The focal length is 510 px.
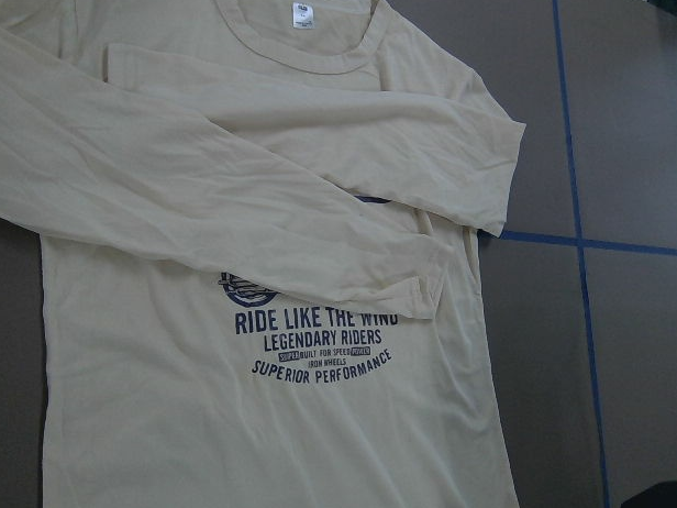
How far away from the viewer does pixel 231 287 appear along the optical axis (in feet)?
1.326

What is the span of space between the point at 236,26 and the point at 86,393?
12.51 inches

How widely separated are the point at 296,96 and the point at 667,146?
60.1 centimetres

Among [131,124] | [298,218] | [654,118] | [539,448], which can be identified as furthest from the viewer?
[654,118]

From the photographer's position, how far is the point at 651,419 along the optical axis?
626 mm

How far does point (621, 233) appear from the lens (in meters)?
0.662

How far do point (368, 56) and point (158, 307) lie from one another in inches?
12.48

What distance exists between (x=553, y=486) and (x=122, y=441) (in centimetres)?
43.0

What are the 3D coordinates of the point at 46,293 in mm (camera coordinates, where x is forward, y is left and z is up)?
(341, 194, -26)

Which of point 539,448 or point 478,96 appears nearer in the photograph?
point 539,448

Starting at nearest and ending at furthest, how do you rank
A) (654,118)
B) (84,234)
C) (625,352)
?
1. (84,234)
2. (625,352)
3. (654,118)

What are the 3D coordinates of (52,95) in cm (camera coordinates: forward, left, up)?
(36.5, 20.4, 11.3)

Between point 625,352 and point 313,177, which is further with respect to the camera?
point 625,352

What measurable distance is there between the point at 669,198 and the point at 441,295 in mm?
459

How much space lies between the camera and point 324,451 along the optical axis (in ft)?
1.347

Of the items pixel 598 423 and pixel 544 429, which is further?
pixel 598 423

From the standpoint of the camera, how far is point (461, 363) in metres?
0.499

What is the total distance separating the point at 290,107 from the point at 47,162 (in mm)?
198

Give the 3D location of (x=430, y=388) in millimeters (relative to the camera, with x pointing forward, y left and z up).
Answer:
(475, -86, -126)

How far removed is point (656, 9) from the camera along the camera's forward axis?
0.809m

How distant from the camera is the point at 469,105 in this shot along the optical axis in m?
0.566

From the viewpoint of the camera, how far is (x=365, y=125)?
0.492 m

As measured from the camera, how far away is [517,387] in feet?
1.739
